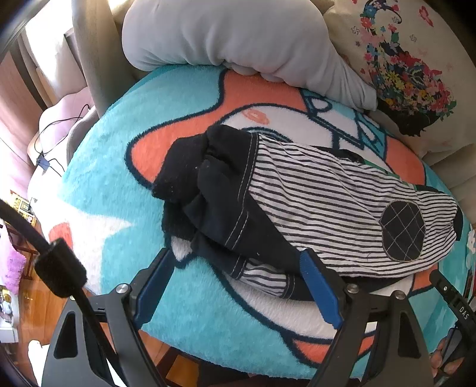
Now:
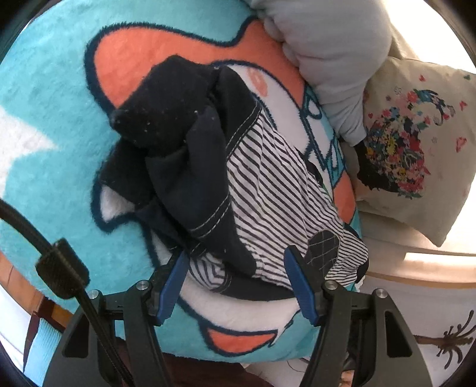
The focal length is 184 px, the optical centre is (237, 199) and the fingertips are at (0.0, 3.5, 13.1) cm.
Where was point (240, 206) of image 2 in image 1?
[279, 216]
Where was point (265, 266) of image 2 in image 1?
[324, 261]
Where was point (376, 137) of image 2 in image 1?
[381, 84]
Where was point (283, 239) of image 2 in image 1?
[345, 230]
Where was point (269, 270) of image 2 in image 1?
[333, 264]
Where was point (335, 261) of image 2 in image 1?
[424, 229]
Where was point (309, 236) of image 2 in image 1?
[378, 216]
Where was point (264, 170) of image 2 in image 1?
[290, 178]
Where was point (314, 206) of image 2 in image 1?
[365, 185]
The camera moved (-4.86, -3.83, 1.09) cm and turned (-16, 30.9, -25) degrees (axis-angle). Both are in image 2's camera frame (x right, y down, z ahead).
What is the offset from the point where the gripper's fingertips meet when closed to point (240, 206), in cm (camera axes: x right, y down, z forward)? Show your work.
Same point in image 1: (279, 216)
Lens distortion: small
With the camera's turn undone = (279, 216) rotated by (16, -30.9, 25) degrees = (180, 159)
Disparity in x = 180 - 240 = -60 px
Pixels from centre = 180 - 237 = -57 px
Depth = (focal length * move right - pixels from centre * move ahead) / disparity = (184 * (-4.86) - (-57) * 1.09) / (-60) = (-894.24 - (-62.13)) / (-60) = -832.11 / (-60) = 13.9 cm
Right of the camera = (x - centre x) * depth / focal length = (240 - 237) * 13.9 / 184 = 0.2 cm
Down from the camera = (y - centre y) * depth / focal length = (206 - 199) * 13.9 / 184 = 0.5 cm
Offset = (right, down, depth) - fingertips = (0.2, 0.5, 13.9) - (0.0, 3.5, 13.1) = (0.2, -3.0, 0.8) cm
If I closed now, would that point be between the fingertips? no
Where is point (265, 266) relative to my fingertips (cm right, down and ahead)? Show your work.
Same point in image 1: (324, 261)
Lens distortion: too large to triangulate
Depth: about 15.2 cm
Right of the camera: about 2.4 cm
Down from the camera: about 5.9 cm
Offset = (right, down, depth) - fingertips = (2.4, 5.9, 15.2) - (0.0, 3.5, 13.1) = (2.4, 2.4, 2.1) cm
If I closed now, would that point be between the fingertips? no
